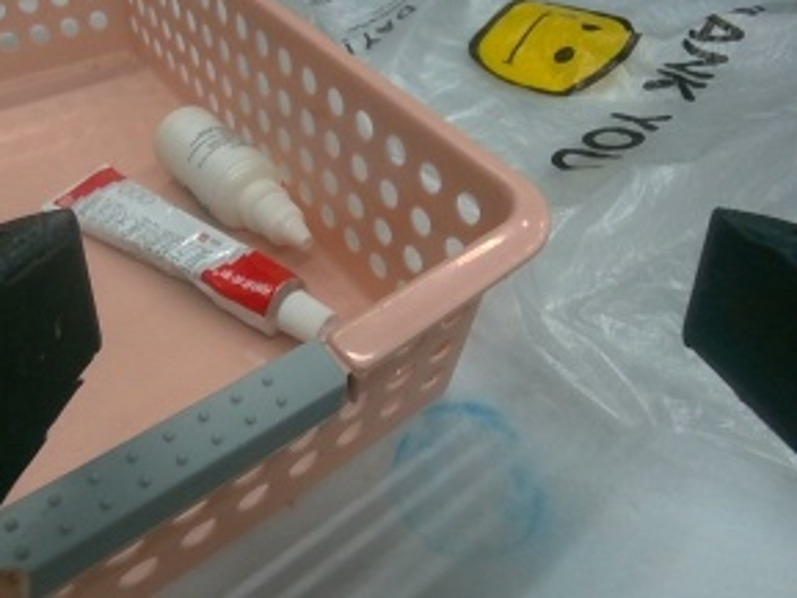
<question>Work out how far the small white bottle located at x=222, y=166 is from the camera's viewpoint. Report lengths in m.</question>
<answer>Approximately 0.224 metres.</answer>
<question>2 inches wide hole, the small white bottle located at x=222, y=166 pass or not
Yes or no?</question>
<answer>Yes</answer>
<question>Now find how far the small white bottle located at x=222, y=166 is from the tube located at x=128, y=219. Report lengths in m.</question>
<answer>Somewhere around 0.041 metres.</answer>
